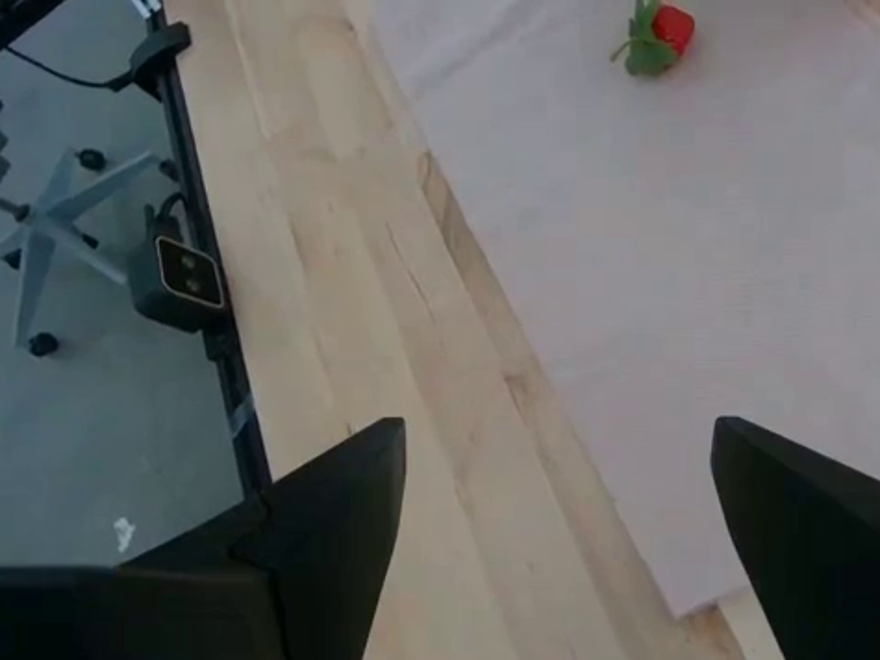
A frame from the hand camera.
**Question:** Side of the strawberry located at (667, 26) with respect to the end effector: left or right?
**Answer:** right

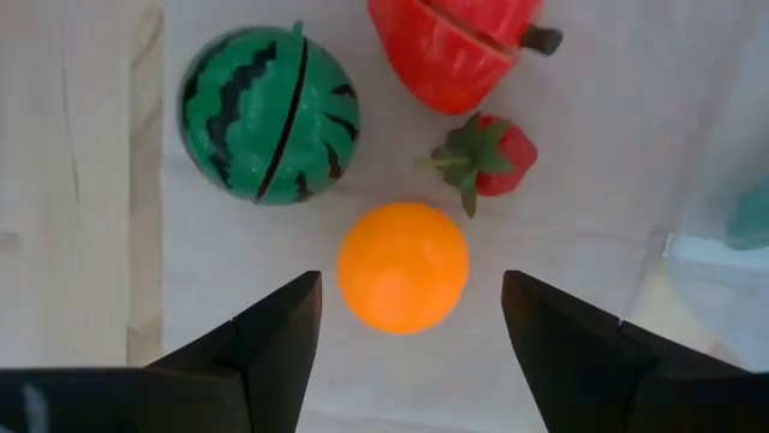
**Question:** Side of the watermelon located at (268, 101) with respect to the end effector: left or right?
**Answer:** left

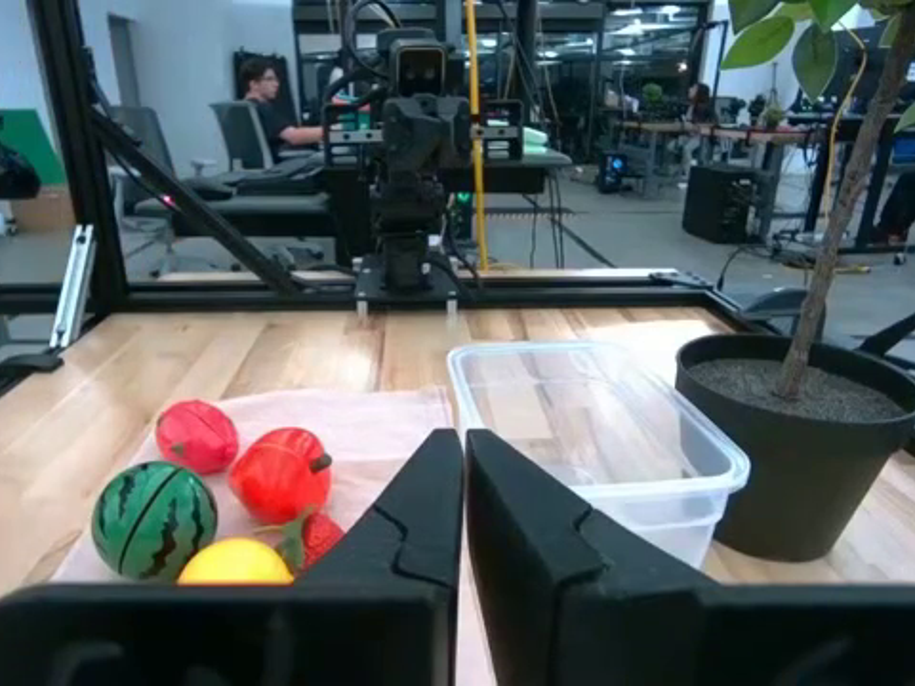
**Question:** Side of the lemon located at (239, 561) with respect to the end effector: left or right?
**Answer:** left

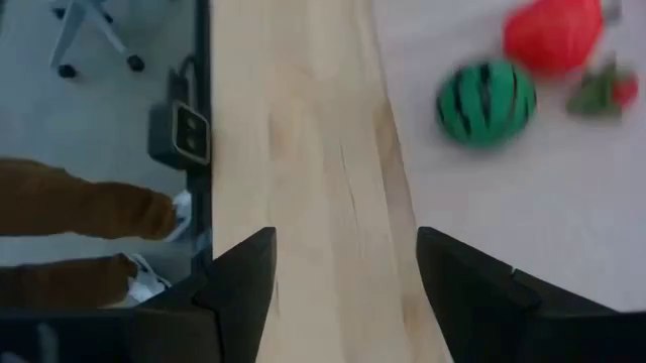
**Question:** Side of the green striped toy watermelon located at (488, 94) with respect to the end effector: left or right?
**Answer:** right

